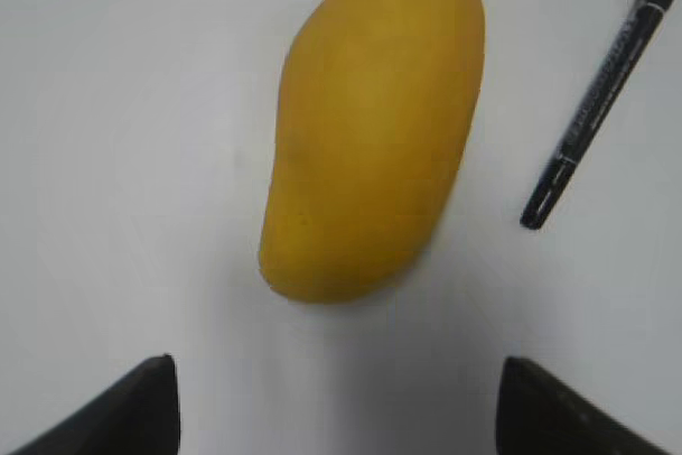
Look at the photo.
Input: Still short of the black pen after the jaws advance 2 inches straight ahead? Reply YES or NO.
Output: YES
